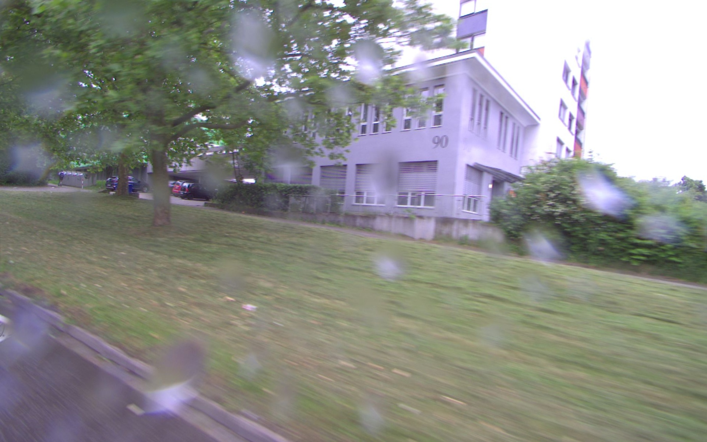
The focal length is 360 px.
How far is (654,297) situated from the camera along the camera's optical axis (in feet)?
23.2

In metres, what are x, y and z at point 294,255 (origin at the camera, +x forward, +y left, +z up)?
(8.38, 1.40, -0.56)

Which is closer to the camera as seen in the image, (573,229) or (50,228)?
(50,228)

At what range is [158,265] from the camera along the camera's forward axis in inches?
258

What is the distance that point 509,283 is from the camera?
6852mm

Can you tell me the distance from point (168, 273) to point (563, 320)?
6.08 meters

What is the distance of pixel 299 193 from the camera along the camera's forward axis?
68.4ft

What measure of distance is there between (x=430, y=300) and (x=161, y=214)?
883 centimetres

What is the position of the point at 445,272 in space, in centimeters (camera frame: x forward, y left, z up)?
(726, -180, -79)

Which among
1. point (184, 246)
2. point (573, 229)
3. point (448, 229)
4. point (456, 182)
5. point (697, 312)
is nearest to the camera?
point (697, 312)

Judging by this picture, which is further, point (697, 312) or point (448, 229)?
point (448, 229)

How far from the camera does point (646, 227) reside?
1201 cm

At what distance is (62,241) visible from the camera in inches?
323

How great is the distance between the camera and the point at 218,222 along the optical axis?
1400 centimetres

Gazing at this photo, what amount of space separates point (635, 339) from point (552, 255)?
31.9 feet

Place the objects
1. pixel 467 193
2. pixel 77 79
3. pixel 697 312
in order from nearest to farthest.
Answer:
pixel 77 79 < pixel 697 312 < pixel 467 193

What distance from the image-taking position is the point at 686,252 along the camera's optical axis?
11.6 m

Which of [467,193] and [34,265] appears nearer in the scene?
[34,265]

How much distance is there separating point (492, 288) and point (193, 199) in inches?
1263

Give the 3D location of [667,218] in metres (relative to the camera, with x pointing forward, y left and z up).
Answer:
(11.86, -10.18, 0.38)

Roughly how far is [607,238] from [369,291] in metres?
10.8

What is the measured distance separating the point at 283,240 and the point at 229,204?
15.5 meters

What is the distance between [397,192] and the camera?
19.4 metres
